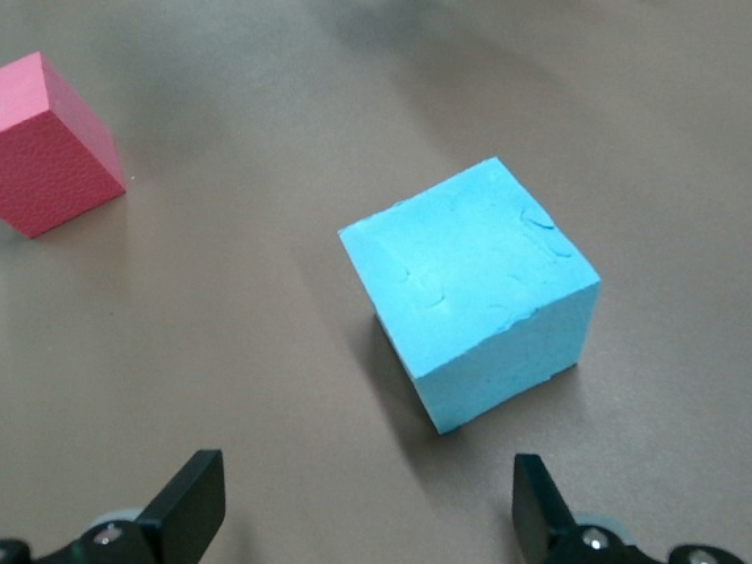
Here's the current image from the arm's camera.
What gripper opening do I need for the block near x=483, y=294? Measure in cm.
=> 6.0 centimetres
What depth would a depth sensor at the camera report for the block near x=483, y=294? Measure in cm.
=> 14.9 centimetres
